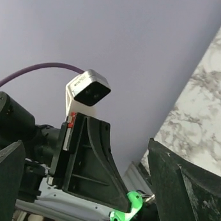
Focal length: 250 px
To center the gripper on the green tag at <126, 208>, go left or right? right
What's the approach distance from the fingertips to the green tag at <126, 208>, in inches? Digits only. 0.6
